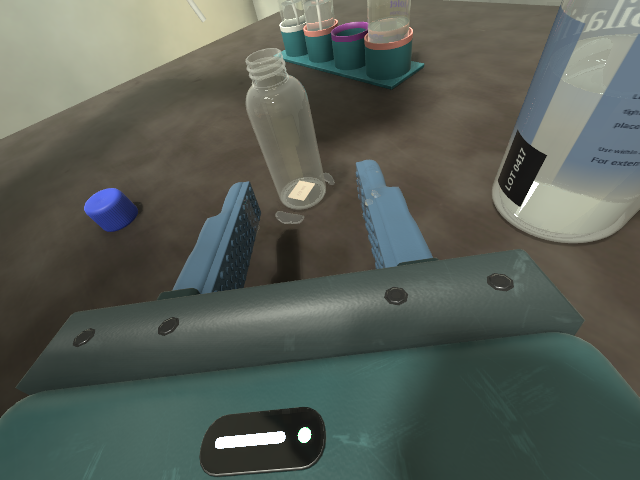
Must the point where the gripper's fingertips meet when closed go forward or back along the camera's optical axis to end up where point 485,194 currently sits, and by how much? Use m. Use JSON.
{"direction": "forward", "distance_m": 0.032}

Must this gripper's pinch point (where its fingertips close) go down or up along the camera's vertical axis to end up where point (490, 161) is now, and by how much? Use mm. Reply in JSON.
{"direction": "up", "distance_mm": 27}

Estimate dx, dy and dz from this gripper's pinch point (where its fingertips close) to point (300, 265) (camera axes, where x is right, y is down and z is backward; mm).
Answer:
(-4, 42, -23)

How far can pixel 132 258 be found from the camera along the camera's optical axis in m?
0.201

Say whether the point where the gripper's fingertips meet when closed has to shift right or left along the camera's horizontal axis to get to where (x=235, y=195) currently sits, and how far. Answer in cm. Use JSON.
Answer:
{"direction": "left", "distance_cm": 3.2}

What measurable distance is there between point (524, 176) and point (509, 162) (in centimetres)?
1.3

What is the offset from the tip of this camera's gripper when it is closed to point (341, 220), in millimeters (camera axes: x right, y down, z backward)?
(21, 14, -39)

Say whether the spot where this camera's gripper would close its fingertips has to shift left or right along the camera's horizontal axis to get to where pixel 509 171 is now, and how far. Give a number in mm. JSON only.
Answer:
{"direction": "right", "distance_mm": 105}

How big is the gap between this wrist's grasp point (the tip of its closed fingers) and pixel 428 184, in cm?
9.4

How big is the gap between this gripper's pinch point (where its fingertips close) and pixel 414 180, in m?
0.090

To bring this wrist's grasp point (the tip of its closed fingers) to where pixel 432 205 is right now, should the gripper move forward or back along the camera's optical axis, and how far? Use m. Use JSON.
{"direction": "forward", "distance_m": 0.034}

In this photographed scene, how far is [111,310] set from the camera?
2.83 inches

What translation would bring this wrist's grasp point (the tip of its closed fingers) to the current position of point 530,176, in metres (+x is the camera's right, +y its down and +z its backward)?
(0.107, -0.003, 0.014)

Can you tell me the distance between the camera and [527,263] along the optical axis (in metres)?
0.061

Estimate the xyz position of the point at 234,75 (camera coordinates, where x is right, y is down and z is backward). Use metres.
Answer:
(-0.112, -0.215, -0.378)

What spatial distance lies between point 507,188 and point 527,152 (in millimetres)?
24

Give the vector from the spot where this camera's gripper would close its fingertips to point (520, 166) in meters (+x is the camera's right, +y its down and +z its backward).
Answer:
(0.104, -0.009, 0.010)

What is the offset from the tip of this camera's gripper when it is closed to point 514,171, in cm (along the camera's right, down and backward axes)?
(10.5, -0.8, 0.5)

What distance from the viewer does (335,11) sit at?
47.6 cm
